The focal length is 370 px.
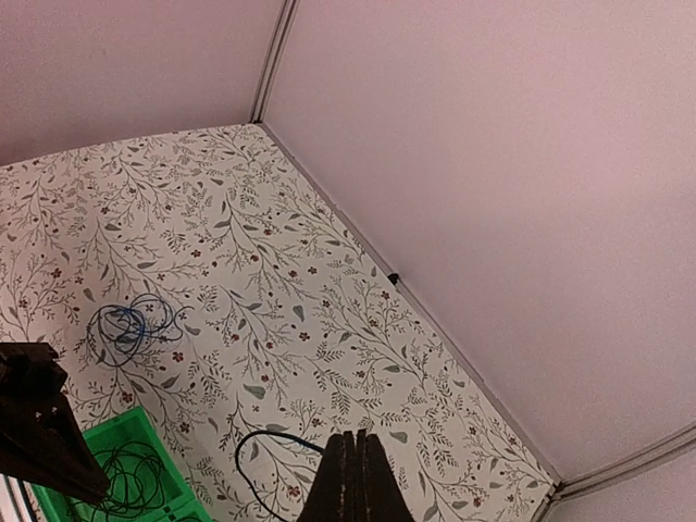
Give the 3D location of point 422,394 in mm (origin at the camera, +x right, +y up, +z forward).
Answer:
(121, -226, 581)

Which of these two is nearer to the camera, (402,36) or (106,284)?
(106,284)

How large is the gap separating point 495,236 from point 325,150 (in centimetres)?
44.2

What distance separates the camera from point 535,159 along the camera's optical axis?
1.602ft

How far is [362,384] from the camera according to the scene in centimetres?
55.5

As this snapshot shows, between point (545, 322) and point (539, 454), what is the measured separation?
26.9 cm

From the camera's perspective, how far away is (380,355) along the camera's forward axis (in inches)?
23.84

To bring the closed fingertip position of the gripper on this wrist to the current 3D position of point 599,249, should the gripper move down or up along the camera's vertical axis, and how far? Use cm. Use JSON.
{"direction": "up", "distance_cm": 6.4}

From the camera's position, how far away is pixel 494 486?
497mm

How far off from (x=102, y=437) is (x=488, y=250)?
61.3 cm

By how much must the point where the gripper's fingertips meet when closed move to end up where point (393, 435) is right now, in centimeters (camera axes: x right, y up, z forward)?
(6.4, -21.5, 41.9)

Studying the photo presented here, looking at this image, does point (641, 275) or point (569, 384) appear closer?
point (641, 275)

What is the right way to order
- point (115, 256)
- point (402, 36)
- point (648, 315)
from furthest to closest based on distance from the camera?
point (402, 36), point (115, 256), point (648, 315)

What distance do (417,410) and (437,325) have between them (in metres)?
0.192

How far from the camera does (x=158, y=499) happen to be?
1.100ft

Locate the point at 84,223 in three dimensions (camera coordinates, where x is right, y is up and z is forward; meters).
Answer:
(-0.477, 0.062, 0.548)

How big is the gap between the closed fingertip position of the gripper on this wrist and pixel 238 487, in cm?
40.2

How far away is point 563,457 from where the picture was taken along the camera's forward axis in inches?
21.45

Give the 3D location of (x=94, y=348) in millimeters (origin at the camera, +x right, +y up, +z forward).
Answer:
(-360, -127, 426)

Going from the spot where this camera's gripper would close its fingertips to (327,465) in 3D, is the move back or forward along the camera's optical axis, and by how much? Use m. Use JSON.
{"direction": "back", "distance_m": 0.018}

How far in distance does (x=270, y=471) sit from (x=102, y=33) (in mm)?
869

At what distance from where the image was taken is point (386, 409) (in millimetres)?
540

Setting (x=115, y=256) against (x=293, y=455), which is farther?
(x=115, y=256)

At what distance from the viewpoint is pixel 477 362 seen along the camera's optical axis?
65.8 centimetres

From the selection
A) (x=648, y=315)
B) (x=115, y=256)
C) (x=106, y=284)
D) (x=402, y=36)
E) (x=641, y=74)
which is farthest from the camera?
(x=402, y=36)

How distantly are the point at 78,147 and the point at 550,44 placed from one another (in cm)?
99.3

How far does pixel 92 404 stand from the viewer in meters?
0.378
